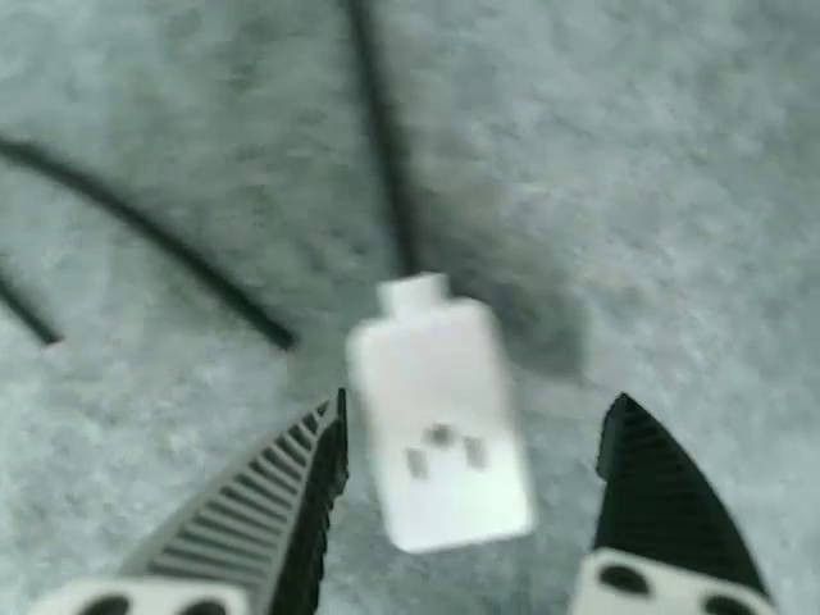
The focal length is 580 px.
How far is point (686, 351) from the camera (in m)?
0.134
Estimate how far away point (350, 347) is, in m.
0.139
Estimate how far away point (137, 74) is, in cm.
12.6
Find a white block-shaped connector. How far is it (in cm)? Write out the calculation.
Position in the image: (428, 364)
Opposite edges: (407, 279), (469, 544)
Size in the image = sqrt((469 - 407)^2 + (544 - 279)^2) = 272 px
Real size: about 5.8 cm
Depth = focal length * real size / size in the image = 580 * 5.8 / 272 = 12.4 cm
